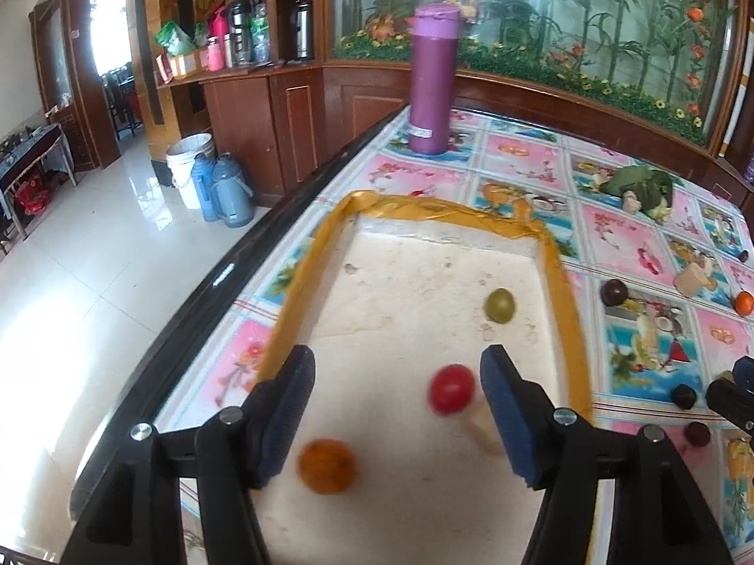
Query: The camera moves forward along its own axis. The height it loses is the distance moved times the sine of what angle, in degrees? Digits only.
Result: 48
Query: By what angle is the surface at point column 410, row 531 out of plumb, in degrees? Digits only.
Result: 89
